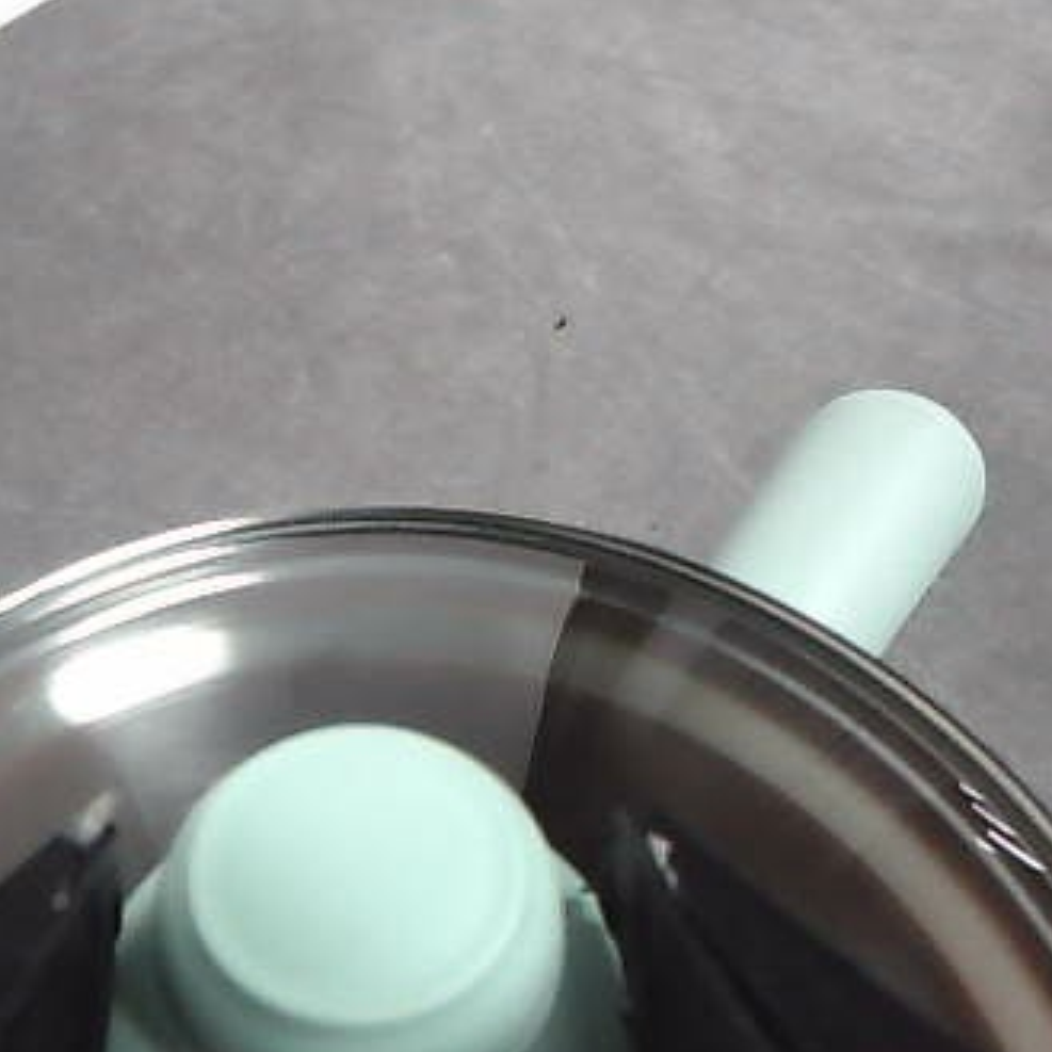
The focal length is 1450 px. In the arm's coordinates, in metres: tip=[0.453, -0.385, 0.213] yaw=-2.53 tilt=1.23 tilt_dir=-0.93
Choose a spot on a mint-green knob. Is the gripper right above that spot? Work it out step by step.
Mint-green knob: pixel (362, 967)
Where the gripper would land: (381, 856)
Gap right in the picture ≈ -0.001 m
Gap up in the picture ≈ -0.017 m
Picture right, in the arm's axes = (cos(yaw), sin(yaw)) = (cos(-2.53), sin(-2.53)) = (-0.819, -0.574)
Picture up, in the arm's axes = (-sin(yaw), cos(yaw)) = (0.574, -0.819)
Move = gap right × picture right + gap up × picture up = -0.001 × (-0.819, -0.574) + (-0.017) × (0.574, -0.819) = (-0.009, 0.014) m
New position = tip + move = (0.453, -0.385) + (-0.009, 0.014) = (0.444, -0.371) m
Length of the move = √((-0.009)² + 0.014²) = 0.017 m
Lined up (within 0.02 m)? 0.017 < 0.02, so yes
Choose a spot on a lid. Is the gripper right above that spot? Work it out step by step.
Lid: pixel (378, 701)
Where the gripper would land: (381, 856)
Gap right in the picture ≈ -0.004 m
Gap up in the picture ≈ 0.057 m
Picture right, in the arm's axes = (cos(yaw), sin(yaw)) = (cos(-2.53), sin(-2.53)) = (-0.819, -0.574)
Picture up, in the arm's axes = (-sin(yaw), cos(yaw)) = (0.574, -0.819)
Move = gap right × picture right + gap up × picture up = -0.004 × (-0.819, -0.574) + 0.057 × (0.574, -0.819) = (0.036, -0.044) m
New position = tip + move = (0.453, -0.385) + (0.036, -0.044) = (0.489, -0.429) m
Length of the move = √(0.036² + (-0.044)²) = 0.057 m
Lined up (within 0.02 m)? 0.057 ≥ 0.02, so no
